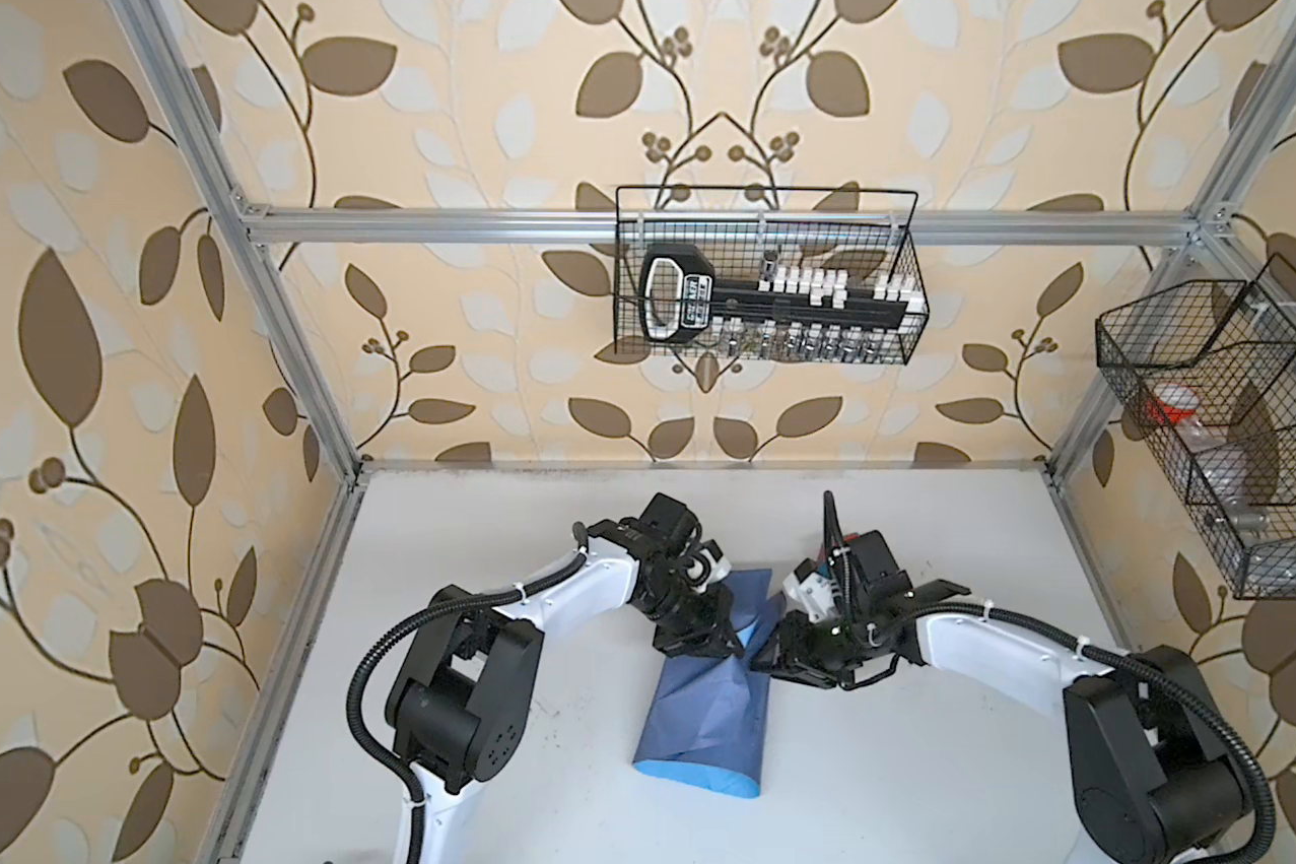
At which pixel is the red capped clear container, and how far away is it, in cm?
(1172, 402), 82.1 cm
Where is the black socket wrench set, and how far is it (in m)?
(791, 313), 0.847 m
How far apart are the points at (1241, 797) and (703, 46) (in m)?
0.83
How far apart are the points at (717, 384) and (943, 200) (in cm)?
38.7
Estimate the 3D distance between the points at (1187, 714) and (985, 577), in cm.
61.2
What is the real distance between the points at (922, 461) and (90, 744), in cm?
116.4
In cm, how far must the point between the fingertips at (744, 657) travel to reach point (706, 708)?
9.0
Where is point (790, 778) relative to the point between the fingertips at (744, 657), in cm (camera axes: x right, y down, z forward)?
5.3, 14.3, -1.8
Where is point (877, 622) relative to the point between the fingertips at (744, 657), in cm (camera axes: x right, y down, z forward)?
10.0, -6.6, -21.7
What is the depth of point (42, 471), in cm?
66.0
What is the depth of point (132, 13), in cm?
75.4
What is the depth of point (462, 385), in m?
1.14
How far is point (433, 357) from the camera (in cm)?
110.4
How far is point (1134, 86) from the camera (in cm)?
82.3
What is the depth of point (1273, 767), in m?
0.84
